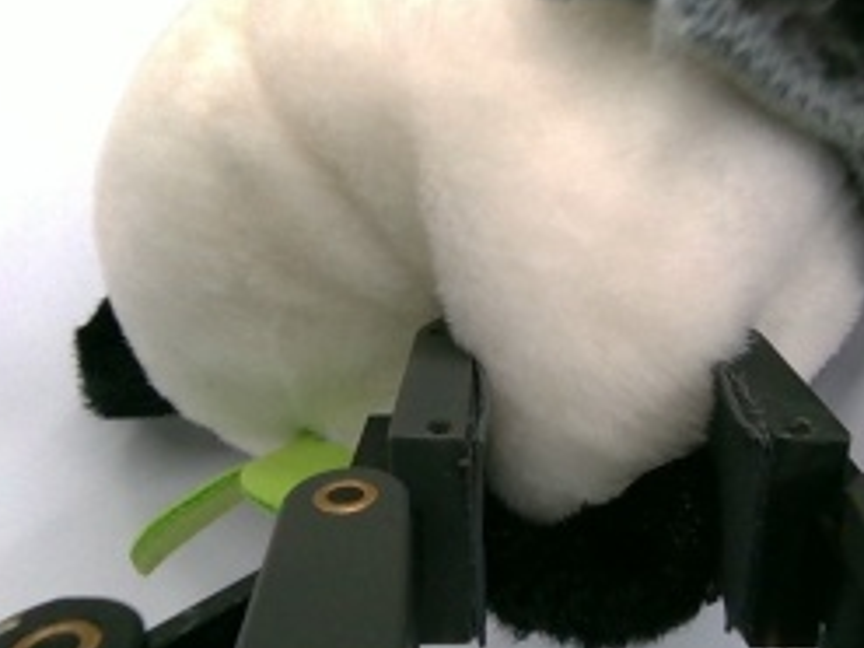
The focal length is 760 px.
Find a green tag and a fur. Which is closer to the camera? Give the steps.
Green tag: at (264, 481), depth ≈ 11.9 cm
Fur: at (418, 145), depth ≈ 9.5 cm
Comparison: 9.5 < 11.9
Answer: fur
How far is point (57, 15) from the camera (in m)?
0.228
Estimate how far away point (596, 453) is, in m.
0.090
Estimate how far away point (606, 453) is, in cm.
9.0
